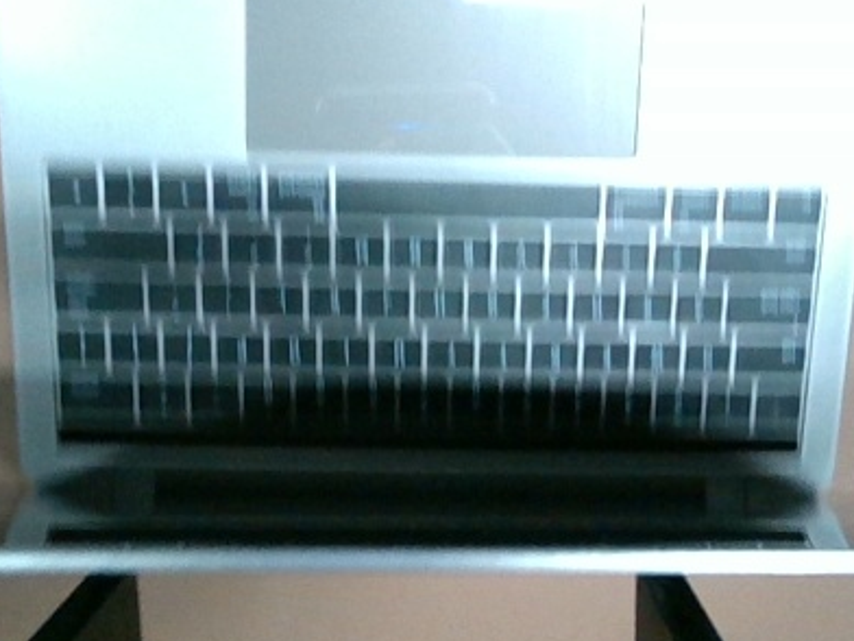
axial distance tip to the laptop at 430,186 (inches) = 5.5
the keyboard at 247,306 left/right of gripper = left
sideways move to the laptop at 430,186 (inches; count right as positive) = 0.2
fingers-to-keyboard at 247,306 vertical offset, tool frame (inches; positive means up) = 1.3
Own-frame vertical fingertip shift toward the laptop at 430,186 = up
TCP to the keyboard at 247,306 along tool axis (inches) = 5.6
